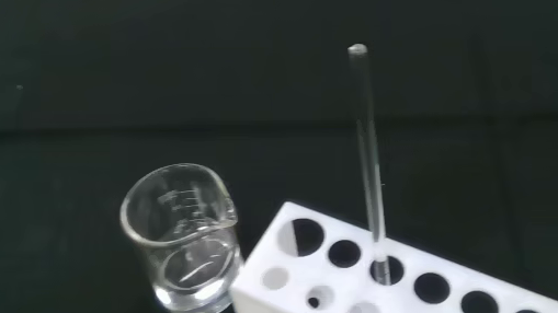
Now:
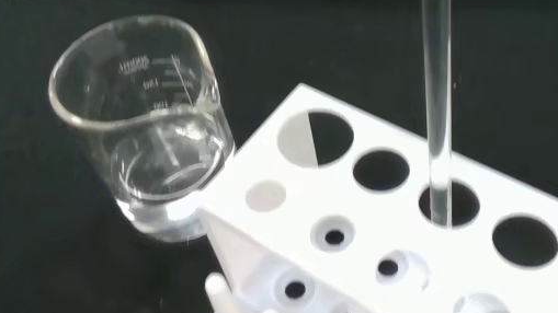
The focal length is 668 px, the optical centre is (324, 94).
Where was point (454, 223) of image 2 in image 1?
[391, 282]
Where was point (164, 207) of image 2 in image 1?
[194, 295]
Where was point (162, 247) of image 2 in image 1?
out of view
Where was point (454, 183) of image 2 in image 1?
[389, 257]
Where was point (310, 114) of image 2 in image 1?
[294, 220]
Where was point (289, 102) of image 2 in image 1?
[281, 214]
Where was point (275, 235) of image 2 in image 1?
[284, 302]
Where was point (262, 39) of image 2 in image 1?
[242, 162]
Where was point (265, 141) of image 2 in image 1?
[269, 243]
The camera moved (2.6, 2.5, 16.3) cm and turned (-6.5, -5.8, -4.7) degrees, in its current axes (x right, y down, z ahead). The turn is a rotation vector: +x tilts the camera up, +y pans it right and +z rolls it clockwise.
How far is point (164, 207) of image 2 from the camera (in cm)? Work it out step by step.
Match in image 1: (194, 295)
Lens distortion: small
With the camera's turn undone = (194, 295) rotated by (6.5, 5.8, 4.7) degrees = (253, 204)
Disparity in x = 253 - 164 = 89 px
Pixels from centre = 253 - 324 = -71 px
Depth = (focal length * move right - pixels from centre * move ahead) / disparity = (668 * 2.6 - (-71) * 16.3) / 89 = (1736.8 - (-1157.3)) / 89 = 2894.1 / 89 = 32.5 cm
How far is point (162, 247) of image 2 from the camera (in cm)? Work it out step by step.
Match in image 1: out of view, so can't triangulate
Depth: about 34.2 cm
